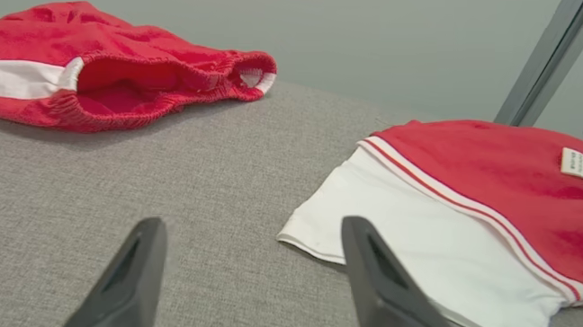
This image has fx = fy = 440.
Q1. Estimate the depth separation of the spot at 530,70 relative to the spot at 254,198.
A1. 44.2 centimetres

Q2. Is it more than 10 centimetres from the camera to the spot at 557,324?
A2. yes

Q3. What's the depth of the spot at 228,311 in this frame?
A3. 18.8 centimetres

